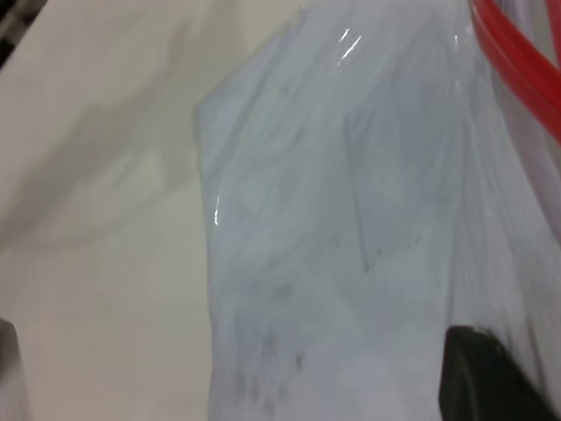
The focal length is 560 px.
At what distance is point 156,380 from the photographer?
31.0 cm

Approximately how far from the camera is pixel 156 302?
336 millimetres

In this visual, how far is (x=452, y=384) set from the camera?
11.4cm

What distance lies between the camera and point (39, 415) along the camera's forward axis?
364 mm

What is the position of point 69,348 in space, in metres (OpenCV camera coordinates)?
(-0.140, 0.092, 0.374)

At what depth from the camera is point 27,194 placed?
0.51 metres

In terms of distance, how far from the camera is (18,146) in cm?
56.3

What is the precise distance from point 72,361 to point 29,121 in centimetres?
30.3

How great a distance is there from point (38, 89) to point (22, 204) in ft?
0.47

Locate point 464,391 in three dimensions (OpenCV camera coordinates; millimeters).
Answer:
(33, 33, 102)

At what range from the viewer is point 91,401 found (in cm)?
33.6

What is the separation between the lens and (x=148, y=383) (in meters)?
0.31

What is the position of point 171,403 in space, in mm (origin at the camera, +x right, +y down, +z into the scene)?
(-57, 102, 296)

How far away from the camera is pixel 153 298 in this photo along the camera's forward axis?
0.34 meters

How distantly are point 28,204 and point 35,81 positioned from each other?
0.17m
